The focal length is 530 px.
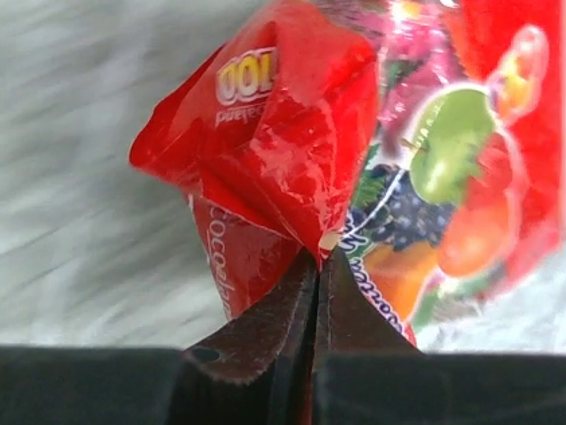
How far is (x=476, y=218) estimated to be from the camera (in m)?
0.171

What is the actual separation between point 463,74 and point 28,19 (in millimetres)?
124

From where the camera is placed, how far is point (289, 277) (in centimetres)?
11.8

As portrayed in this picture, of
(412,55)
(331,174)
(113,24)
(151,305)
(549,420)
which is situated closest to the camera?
(549,420)

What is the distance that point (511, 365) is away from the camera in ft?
0.107

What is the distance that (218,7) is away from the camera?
17.8 centimetres

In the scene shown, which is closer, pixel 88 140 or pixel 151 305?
pixel 88 140

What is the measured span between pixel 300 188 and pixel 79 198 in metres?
0.086

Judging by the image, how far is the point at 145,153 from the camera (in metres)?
0.138

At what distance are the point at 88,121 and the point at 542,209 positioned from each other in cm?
16.1

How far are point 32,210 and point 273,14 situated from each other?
9.3cm

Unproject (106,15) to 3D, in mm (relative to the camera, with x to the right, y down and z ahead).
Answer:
(-52, -59, 161)

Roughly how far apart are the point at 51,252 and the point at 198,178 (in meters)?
0.071

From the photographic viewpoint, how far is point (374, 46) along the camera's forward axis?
5.12 inches

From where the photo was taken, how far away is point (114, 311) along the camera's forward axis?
0.623 feet

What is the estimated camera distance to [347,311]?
0.096m

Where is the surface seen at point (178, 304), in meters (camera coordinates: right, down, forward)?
(-0.038, 0.034, 0.202)

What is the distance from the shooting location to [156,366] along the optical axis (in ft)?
0.115

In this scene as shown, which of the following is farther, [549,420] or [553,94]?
[553,94]

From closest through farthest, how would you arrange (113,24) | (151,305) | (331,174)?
(331,174)
(113,24)
(151,305)

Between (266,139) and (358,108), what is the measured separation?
0.90 inches

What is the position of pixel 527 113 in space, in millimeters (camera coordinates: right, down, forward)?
(84, -34, 172)
